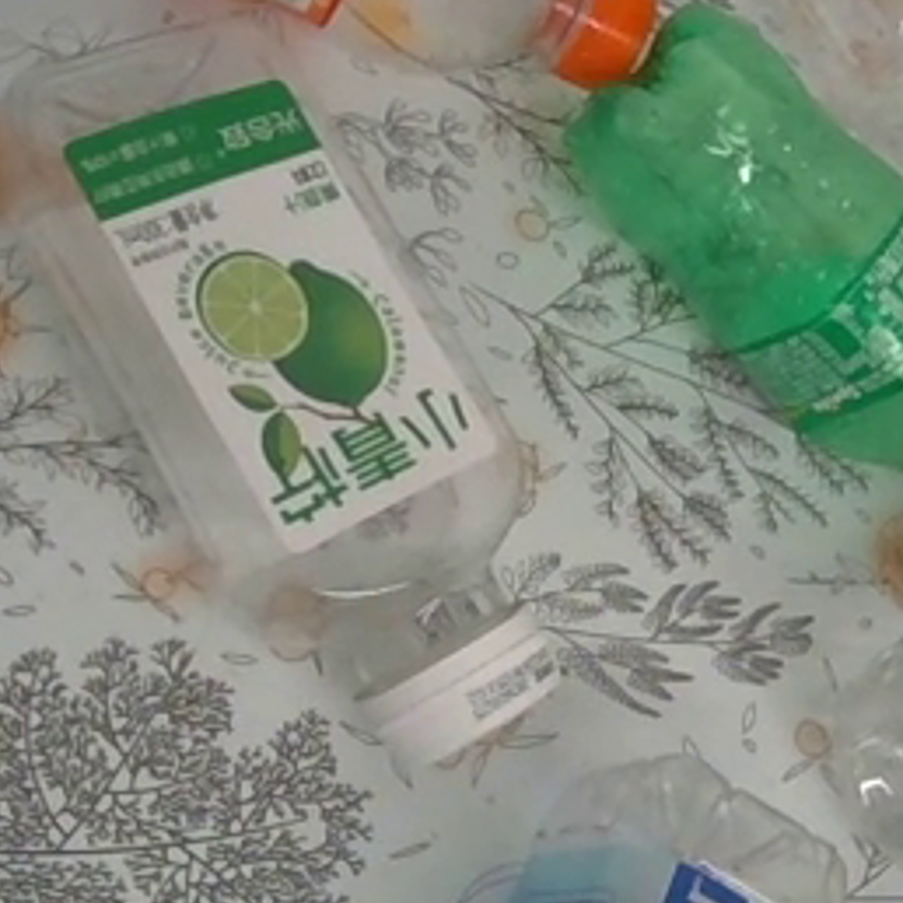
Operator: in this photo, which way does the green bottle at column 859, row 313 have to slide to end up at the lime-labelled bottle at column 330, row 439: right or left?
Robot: Left
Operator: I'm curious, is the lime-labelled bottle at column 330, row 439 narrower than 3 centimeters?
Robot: No
